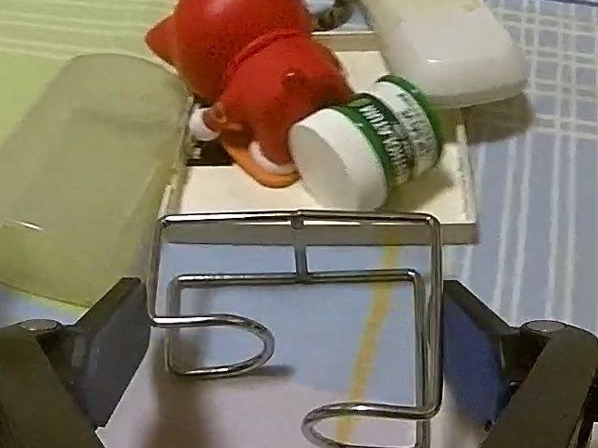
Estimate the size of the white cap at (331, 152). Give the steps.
Real size: about 2.8 cm
Opposite edges: (312, 114), (361, 210)
Size in pixels = sqrt((361 - 312)^2 + (210 - 114)^2) = 108 px
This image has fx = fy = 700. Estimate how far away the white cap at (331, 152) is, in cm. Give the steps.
Depth = focal length * real size / size in pixels = 700 * 2.8 / 108 = 18.1 cm
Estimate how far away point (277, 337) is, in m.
0.174
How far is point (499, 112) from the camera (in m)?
0.222
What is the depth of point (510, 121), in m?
0.219
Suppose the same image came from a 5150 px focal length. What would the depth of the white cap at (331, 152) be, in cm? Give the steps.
Depth = focal length * real size / size in pixels = 5150 * 2.8 / 108 = 133.5 cm
